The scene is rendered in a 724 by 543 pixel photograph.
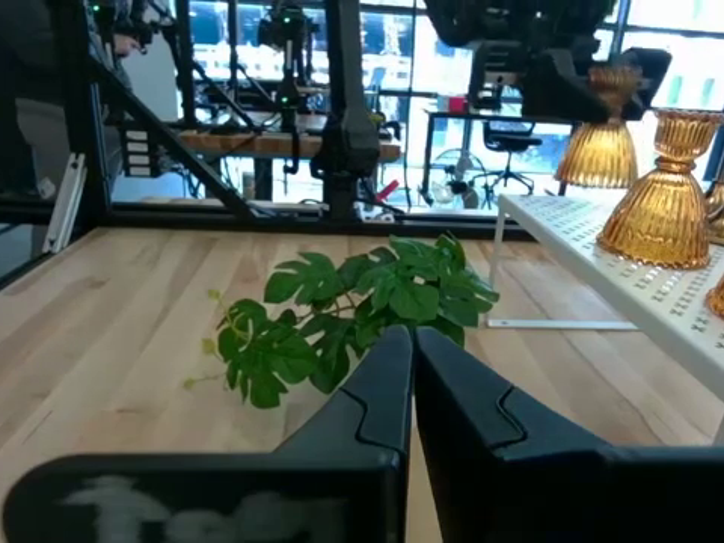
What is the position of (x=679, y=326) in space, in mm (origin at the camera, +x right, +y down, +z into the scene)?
(146, 25, 220)

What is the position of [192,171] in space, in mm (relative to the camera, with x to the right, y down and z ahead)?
(-248, -147, 726)

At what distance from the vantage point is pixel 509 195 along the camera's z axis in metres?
0.455

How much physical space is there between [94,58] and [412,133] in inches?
109.24

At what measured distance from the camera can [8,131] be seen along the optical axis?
0.718 metres

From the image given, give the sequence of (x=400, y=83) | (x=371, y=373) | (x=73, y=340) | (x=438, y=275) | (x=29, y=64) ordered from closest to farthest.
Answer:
(x=371, y=373) → (x=438, y=275) → (x=73, y=340) → (x=29, y=64) → (x=400, y=83)

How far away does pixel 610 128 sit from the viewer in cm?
38.7

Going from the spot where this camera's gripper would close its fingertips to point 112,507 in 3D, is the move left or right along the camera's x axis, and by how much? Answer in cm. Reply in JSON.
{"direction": "left", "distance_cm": 3.1}

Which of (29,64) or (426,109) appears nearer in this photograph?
(29,64)

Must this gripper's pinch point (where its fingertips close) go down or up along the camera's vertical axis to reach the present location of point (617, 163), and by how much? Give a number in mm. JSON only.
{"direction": "up", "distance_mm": 105}

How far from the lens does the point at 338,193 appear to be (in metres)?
0.751

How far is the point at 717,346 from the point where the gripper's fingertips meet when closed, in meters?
0.169

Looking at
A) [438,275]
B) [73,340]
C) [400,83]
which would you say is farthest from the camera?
[400,83]

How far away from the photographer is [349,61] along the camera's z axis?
680 mm

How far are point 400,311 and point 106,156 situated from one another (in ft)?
2.058

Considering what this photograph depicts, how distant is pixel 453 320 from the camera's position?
27.9 centimetres

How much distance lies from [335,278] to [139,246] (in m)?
0.437

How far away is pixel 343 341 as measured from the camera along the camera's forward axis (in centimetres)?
30.7

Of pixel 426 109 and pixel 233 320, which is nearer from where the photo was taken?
pixel 233 320

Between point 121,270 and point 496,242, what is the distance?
1.453 feet

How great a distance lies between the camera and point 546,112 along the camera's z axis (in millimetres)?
413

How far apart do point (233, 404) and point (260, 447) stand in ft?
0.168

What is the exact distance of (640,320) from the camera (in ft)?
0.790

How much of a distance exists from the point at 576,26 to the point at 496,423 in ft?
1.496

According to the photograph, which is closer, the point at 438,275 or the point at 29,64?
the point at 438,275

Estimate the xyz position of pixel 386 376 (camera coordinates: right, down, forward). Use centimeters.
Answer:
(0.4, 1.7, 7.9)

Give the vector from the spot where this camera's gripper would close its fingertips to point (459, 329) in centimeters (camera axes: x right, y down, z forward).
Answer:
(4.3, 1.5, 17.7)
